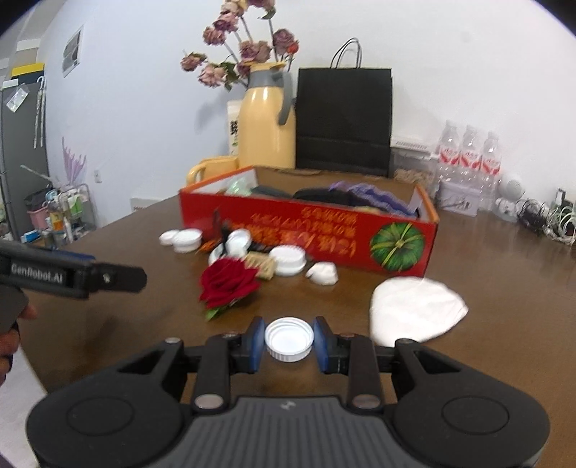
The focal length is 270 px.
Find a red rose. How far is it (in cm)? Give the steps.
Position in the image: (226, 282)
Edges: (202, 292), (250, 268)
Apparent size = √((250 − 202)² + (292 − 268)²) = 54 px
Physical size ≈ 4.9 cm
Distance from the camera = focal length × physical size / apparent size = 270 × 4.9 / 54 = 24.5 cm
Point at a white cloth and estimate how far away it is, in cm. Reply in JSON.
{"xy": [418, 309], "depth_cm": 21.9}
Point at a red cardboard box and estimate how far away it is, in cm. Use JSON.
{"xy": [391, 244], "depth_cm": 27.1}
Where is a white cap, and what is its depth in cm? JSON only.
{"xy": [288, 337], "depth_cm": 12.6}
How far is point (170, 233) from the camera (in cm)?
36.7
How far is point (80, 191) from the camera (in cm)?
132.2
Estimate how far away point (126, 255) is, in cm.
32.8
